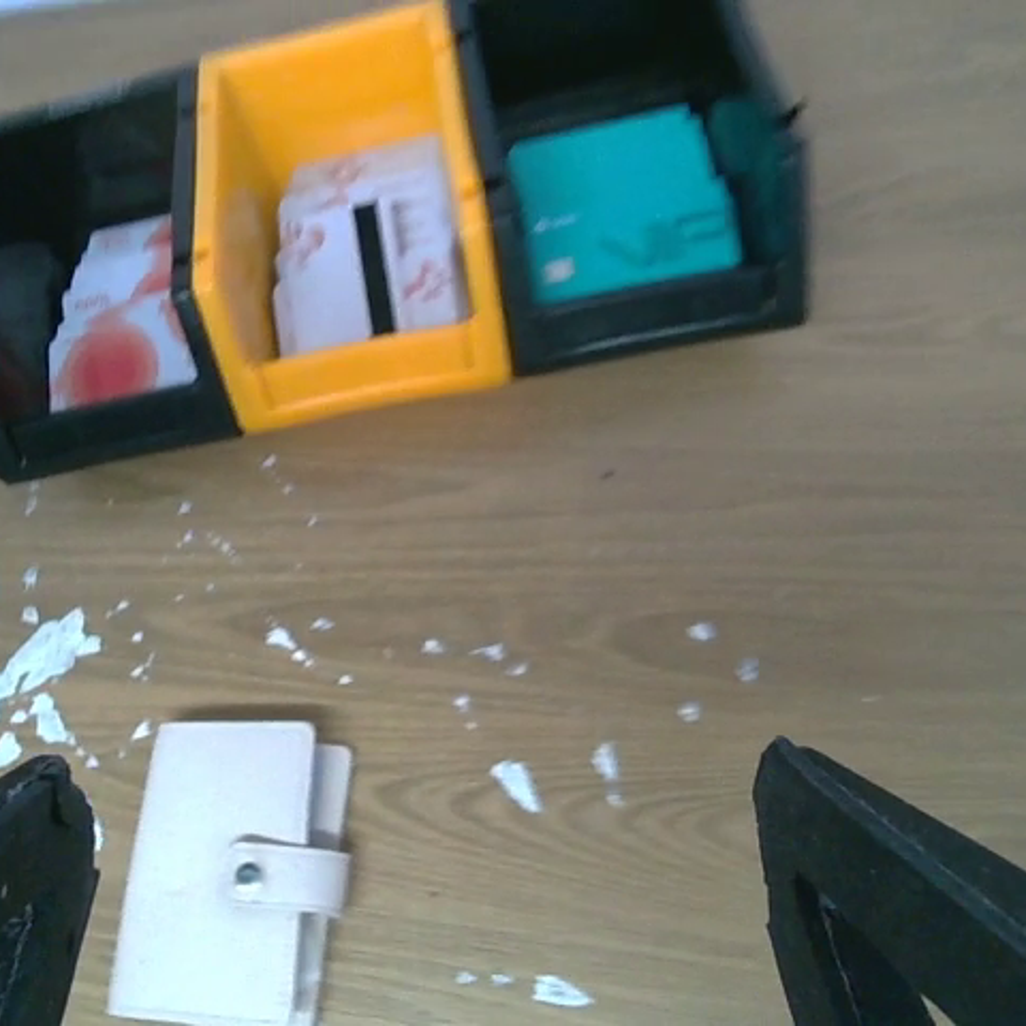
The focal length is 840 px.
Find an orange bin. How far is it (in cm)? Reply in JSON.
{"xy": [370, 80], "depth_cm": 40.2}
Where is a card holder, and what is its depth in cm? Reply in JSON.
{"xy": [238, 875], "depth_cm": 30.2}
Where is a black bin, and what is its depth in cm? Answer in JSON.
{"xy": [548, 65], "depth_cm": 40.7}
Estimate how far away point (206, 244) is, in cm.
34.7
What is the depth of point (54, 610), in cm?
38.6
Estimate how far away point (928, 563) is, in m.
0.31
